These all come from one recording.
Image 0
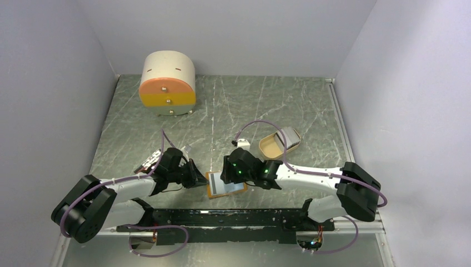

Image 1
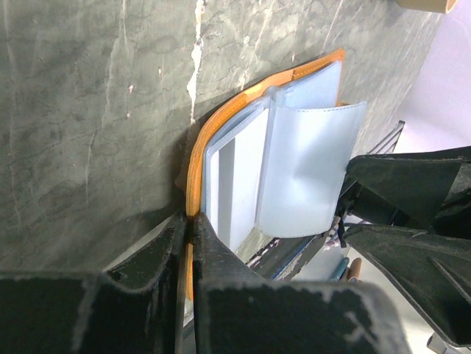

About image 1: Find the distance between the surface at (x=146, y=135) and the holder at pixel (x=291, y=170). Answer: 9.1 cm
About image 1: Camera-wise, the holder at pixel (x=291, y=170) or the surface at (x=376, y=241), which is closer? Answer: the surface at (x=376, y=241)
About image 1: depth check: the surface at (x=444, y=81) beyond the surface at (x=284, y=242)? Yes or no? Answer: yes
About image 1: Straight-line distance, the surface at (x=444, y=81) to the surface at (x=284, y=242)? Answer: 51.7 cm
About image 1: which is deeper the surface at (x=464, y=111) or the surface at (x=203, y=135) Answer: the surface at (x=464, y=111)
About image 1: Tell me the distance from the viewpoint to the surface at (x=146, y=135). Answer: 12.0 cm
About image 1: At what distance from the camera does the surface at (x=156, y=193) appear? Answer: 13.8 cm
